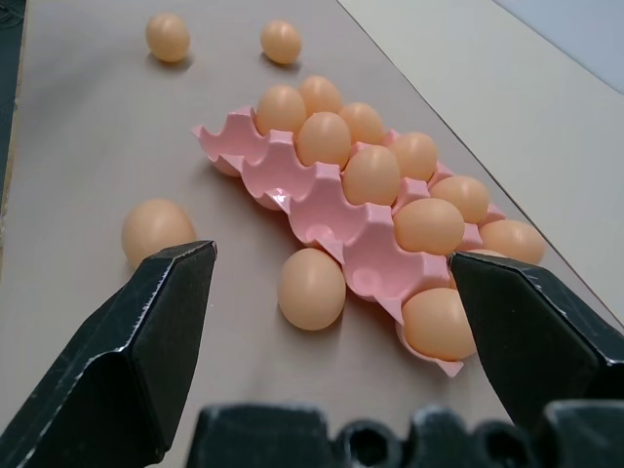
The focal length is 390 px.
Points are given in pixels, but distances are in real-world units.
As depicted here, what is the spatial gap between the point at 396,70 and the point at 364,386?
394 mm

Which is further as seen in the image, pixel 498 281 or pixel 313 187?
pixel 313 187

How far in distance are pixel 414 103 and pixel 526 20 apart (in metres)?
0.44

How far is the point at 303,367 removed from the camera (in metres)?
0.20

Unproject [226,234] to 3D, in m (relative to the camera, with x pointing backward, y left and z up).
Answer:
(-0.250, 0.052, -0.002)

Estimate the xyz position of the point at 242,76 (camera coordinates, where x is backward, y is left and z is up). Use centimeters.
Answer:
(-38.3, 6.5, 15.5)

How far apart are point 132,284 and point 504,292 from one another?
0.07 metres

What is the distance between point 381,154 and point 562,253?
0.18m

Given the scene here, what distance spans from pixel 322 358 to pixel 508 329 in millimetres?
145

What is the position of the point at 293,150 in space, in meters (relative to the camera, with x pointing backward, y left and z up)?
(-0.274, 0.010, 0.058)

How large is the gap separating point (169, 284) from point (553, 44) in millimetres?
816

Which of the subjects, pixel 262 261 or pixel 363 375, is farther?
pixel 262 261

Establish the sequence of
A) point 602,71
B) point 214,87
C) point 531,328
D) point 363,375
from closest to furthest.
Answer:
point 531,328
point 363,375
point 214,87
point 602,71

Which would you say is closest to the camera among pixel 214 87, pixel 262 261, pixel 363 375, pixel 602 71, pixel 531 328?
pixel 531 328

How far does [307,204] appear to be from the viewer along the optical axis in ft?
0.83

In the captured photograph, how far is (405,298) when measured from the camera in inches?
8.57

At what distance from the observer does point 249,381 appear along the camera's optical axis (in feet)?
0.63

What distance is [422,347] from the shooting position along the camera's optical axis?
0.20 m

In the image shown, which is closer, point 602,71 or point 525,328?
point 525,328

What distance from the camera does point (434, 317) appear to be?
198 mm

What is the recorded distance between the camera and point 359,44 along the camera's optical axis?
0.50 metres

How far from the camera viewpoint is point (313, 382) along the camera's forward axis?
19.8cm

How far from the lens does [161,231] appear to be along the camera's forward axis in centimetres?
20.4
